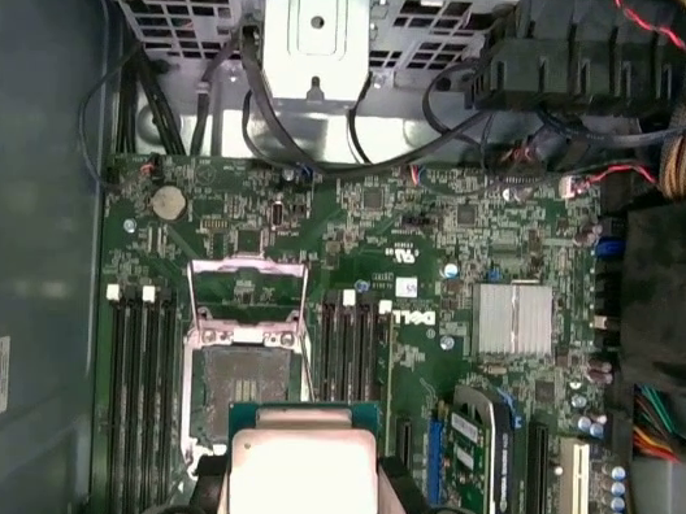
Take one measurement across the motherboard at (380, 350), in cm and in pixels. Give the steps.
Physical span ≈ 29.9 cm
Opposite edges: (98, 338), (590, 359)
Span in pixels = sqrt((590 - 98)^2 + (359 - 338)^2) = 492 px
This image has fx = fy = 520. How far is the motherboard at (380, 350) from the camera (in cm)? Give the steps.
Distance from the camera = focal length * physical span / span in pixels = 520 * 29.9 / 492 = 31.6 cm
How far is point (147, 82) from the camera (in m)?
0.321
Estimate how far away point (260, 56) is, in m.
0.247
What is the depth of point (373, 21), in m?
0.264
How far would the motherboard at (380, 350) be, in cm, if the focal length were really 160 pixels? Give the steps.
Distance from the camera = focal length * physical span / span in pixels = 160 * 29.9 / 492 = 9.7 cm
